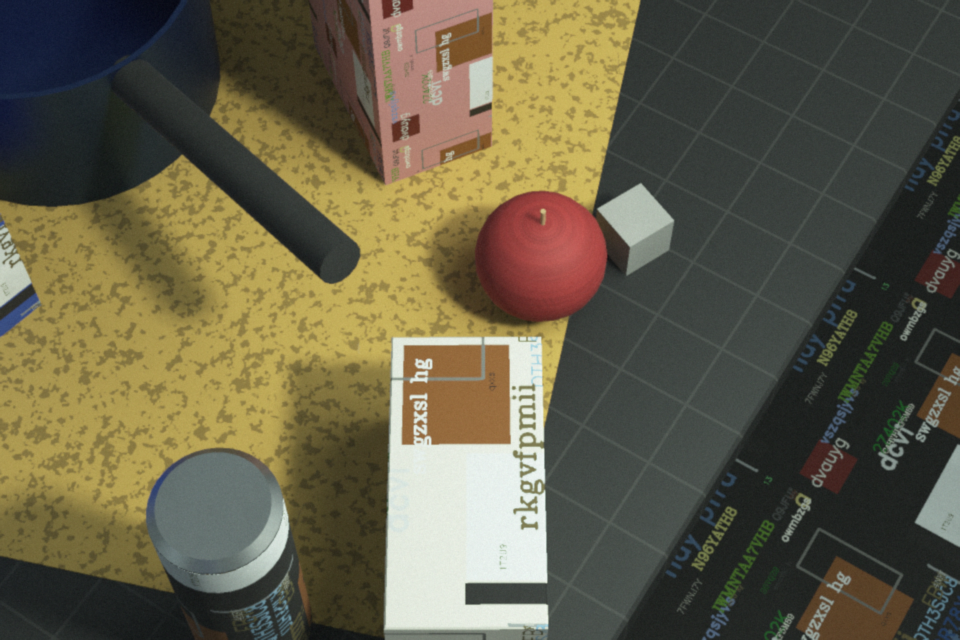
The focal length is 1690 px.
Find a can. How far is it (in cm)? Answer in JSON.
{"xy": [229, 548], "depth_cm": 64.0}
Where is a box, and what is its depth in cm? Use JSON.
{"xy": [466, 490], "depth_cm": 71.2}
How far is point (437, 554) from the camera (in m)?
0.70
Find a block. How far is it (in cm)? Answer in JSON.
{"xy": [634, 229], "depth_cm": 84.0}
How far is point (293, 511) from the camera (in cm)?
79.3
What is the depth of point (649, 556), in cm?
78.2
